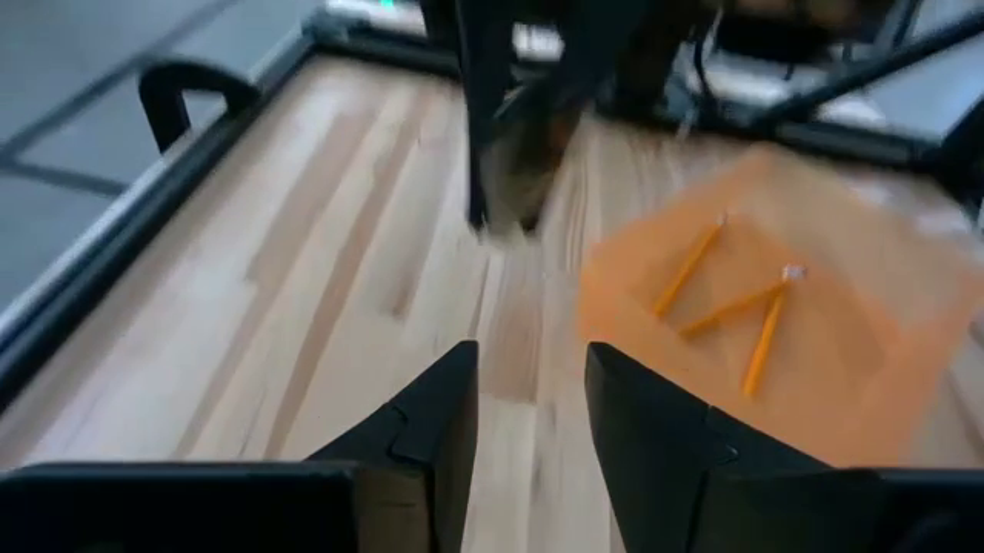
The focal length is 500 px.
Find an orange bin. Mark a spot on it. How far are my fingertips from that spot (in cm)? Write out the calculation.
Where the fingertips would meet: pixel (541, 367), depth ≈ 11.0 cm
Orange bin: pixel (883, 301), depth ≈ 40.2 cm
Ahead = object depth − fingertip depth = 40.2 − 11.0 = 29.2 cm
Right of the fingertips ≈ 30.6 cm
Down from the fingertips ≈ -0.2 cm
Distance = √(ahead² + right² + down²) = √(29.2² + 30.6² + (-0.2)²) = 42.3 cm
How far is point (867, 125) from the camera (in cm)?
60.3
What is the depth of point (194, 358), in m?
0.29
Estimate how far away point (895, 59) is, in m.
0.48
